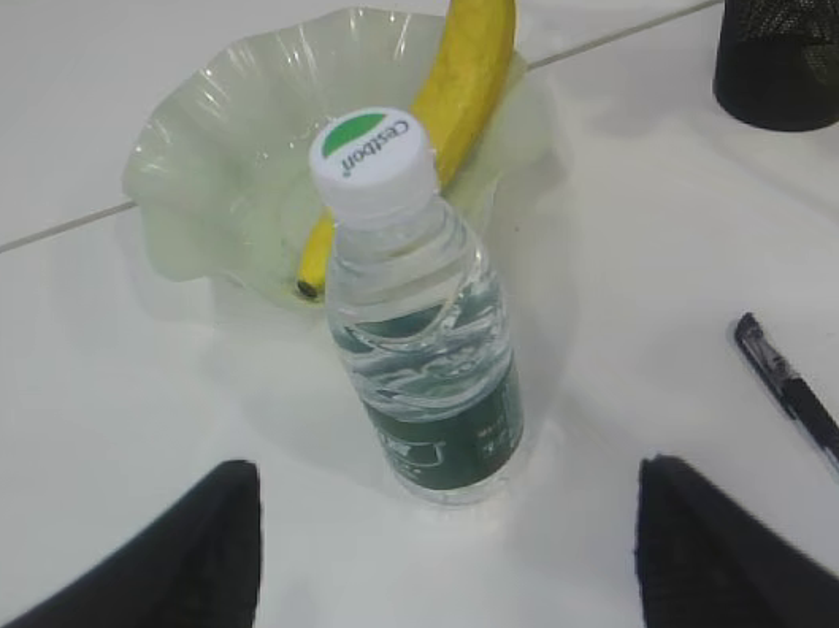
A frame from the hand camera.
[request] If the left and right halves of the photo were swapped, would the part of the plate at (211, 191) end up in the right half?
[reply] yes
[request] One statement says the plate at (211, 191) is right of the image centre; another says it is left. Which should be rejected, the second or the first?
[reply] the first
